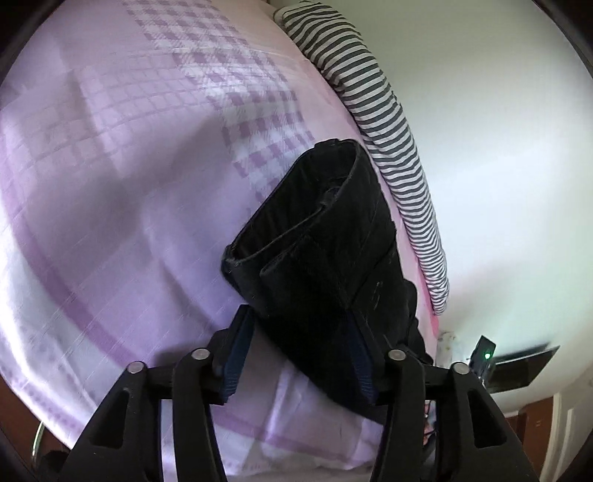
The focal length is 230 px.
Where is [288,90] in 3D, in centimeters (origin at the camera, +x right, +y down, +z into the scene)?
(-0.8, -15.5, 18.4)

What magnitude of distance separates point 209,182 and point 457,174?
2.200ft

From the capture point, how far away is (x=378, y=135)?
366mm

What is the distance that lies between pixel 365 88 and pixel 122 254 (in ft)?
1.335

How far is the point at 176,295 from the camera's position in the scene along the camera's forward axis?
0.090m

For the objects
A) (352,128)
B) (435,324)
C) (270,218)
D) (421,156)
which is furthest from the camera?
(435,324)

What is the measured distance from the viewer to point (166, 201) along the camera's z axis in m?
0.089

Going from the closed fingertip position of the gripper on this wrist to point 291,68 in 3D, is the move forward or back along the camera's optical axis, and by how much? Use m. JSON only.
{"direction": "forward", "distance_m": 0.073}

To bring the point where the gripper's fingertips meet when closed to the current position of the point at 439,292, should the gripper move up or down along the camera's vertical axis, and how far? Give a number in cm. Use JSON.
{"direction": "down", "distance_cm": 11.3}

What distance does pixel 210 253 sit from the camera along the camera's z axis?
0.356ft

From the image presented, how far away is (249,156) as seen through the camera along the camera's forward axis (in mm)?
136

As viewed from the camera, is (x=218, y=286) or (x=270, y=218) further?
(x=270, y=218)

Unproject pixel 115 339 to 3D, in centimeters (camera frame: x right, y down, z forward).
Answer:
(-7.0, 3.5, 6.2)

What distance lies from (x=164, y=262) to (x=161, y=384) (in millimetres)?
51

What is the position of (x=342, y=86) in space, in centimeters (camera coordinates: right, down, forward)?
(8.0, -27.9, 31.4)

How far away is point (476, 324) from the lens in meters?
0.879

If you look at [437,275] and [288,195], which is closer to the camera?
[288,195]

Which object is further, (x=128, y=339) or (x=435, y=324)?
(x=435, y=324)

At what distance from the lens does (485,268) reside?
26.35 inches

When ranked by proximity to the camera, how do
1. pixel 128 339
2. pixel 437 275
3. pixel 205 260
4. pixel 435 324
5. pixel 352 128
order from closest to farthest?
pixel 128 339 < pixel 205 260 < pixel 352 128 < pixel 437 275 < pixel 435 324

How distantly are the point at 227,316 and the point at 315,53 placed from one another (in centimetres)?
40.3

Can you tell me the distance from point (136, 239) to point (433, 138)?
0.650 meters

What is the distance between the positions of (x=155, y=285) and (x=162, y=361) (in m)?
0.034

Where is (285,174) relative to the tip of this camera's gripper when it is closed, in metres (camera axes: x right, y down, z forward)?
(-0.007, -0.089, 0.032)

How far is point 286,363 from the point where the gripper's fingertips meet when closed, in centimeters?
4.4

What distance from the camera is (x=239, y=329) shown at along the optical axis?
0.093 metres

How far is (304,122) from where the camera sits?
0.198 m
